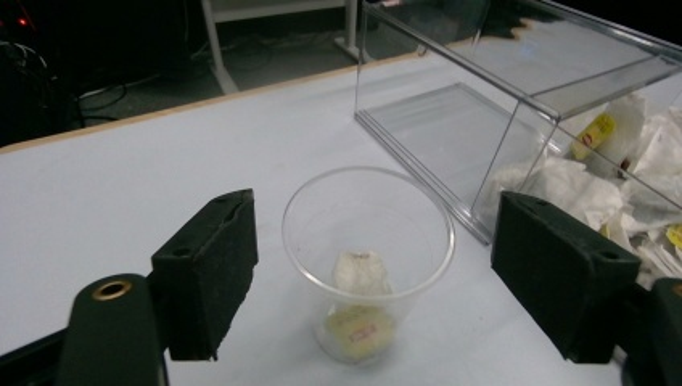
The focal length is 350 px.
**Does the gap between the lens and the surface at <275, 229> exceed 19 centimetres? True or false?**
True.

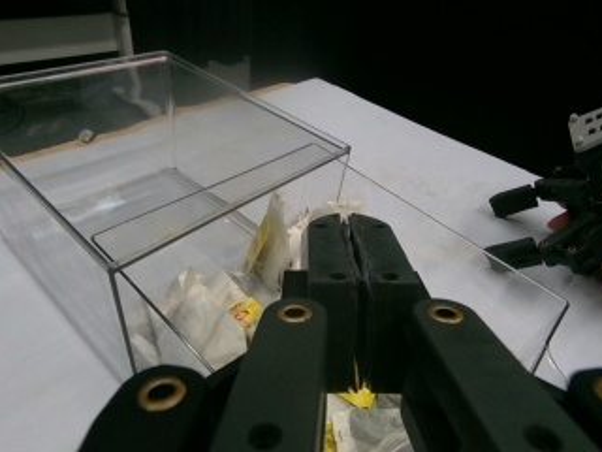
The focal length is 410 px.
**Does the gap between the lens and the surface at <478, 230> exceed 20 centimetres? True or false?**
True.

